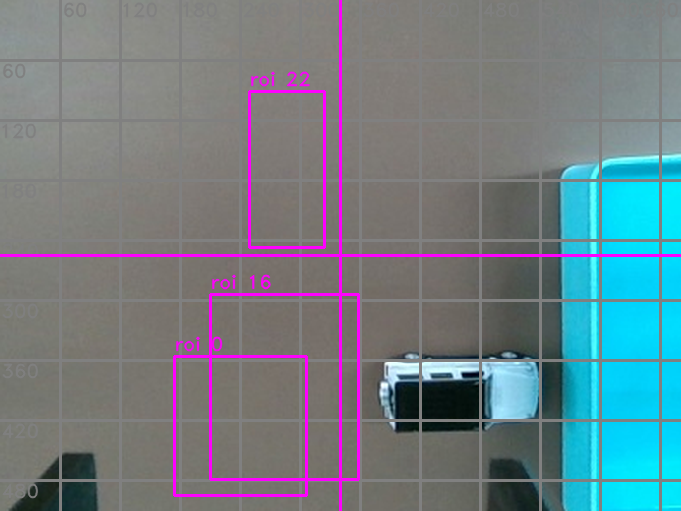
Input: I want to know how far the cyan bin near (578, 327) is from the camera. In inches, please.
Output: Estimated at 19.8 inches.
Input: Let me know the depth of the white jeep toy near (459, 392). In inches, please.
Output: The white jeep toy near (459, 392) sits about 20.6 inches away.
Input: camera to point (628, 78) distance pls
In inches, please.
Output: Its depth is about 20.6 inches.
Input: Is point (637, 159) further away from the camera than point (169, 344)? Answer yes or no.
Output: no
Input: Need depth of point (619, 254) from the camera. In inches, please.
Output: It's about 21.6 inches away.
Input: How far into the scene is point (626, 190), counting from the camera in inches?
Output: It's 21.2 inches away.
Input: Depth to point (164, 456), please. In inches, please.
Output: It's about 23.1 inches away.
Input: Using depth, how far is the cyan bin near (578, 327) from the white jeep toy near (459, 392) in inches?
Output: Straight line: 4.1 inches.
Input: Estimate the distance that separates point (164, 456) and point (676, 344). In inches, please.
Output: Approximately 17.6 inches.
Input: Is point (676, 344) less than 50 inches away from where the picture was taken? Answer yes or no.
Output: yes
